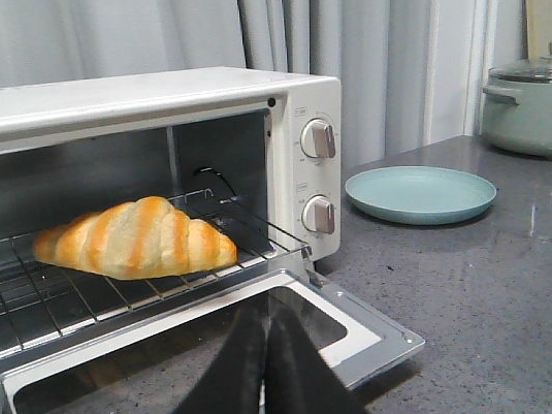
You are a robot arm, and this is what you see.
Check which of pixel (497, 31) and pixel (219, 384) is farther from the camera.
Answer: pixel (497, 31)
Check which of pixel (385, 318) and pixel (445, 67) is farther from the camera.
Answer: pixel (445, 67)
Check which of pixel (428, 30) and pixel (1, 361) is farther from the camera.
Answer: pixel (428, 30)
